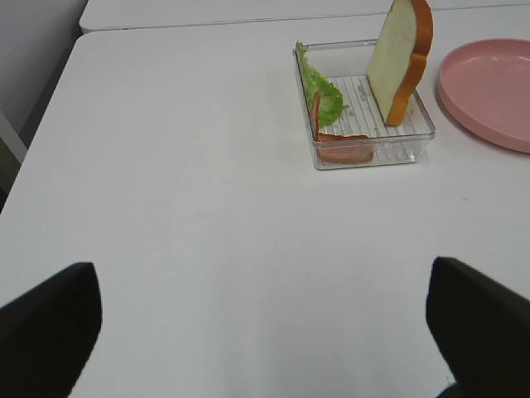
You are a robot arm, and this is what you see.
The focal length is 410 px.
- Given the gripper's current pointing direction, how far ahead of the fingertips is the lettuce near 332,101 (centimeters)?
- 43.7 cm from the fingertips.
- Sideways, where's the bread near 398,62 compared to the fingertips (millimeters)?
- 162 mm right, approximately.
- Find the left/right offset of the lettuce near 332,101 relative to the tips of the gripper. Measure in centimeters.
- Roughly 9.7 cm right for the lettuce near 332,101.
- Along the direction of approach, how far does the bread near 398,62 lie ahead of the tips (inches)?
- 15.3 in or so.
